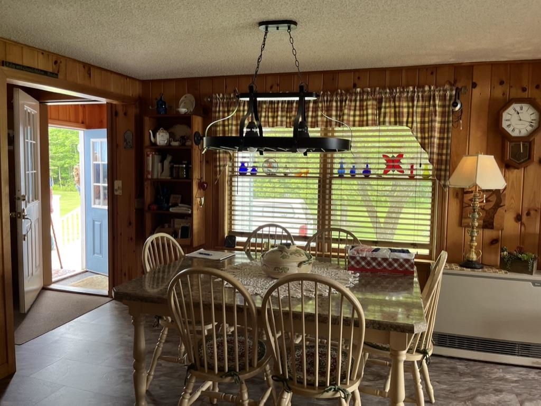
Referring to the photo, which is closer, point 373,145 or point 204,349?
point 204,349

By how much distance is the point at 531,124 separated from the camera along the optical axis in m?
3.54

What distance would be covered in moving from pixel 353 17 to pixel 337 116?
4.59ft

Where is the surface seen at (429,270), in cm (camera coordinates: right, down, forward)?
(137, 58, 384)

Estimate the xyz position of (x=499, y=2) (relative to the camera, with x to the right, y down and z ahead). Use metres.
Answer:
(1.21, -1.06, 2.37)

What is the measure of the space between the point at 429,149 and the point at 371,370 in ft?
6.06

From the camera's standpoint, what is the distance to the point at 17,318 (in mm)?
4223

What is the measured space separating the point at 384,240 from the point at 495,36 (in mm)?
1867

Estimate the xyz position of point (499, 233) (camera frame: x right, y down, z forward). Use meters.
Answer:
(1.90, 0.25, 3.71)

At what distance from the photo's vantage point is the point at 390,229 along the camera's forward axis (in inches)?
158

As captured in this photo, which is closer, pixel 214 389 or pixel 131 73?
pixel 214 389

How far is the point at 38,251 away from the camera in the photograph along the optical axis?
16.0 feet

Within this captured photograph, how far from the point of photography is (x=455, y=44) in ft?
10.3

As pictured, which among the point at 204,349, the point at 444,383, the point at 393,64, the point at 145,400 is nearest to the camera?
the point at 204,349

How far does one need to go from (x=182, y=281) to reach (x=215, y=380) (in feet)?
2.07

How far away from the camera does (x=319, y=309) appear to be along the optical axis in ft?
6.89

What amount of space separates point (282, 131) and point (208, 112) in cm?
81

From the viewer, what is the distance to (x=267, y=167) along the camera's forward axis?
4.35 meters

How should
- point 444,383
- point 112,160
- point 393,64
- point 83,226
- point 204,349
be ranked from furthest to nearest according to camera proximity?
point 83,226, point 112,160, point 393,64, point 444,383, point 204,349

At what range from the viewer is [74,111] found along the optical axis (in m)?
6.05

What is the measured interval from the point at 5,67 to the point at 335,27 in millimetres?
2325

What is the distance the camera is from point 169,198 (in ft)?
15.1

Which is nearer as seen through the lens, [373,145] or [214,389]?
[214,389]
